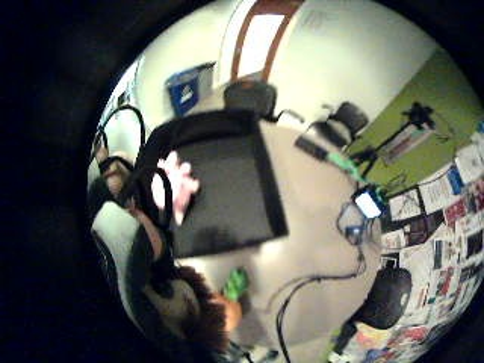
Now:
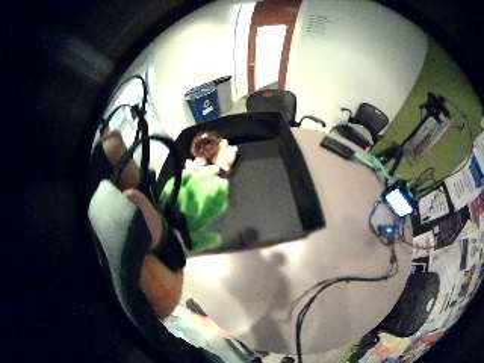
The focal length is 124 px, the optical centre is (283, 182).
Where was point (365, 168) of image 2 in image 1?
[337, 170]
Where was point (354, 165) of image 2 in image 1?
[327, 166]
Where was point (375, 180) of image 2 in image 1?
[347, 182]
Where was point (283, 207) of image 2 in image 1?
[253, 209]
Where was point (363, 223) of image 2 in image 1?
[332, 223]
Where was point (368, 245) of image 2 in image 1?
[336, 245]
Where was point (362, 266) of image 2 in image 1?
[330, 265]
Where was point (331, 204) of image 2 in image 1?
[301, 206]
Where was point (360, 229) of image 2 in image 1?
[328, 229]
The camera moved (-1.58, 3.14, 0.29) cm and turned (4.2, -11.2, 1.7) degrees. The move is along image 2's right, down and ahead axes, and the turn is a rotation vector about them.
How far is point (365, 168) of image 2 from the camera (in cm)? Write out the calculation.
In image 1: (337, 170)
Lens distortion: too large to triangulate
Depth: about 44.8 cm
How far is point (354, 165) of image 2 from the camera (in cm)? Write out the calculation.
In image 1: (327, 166)
Lens distortion: too large to triangulate
Depth: about 45.1 cm
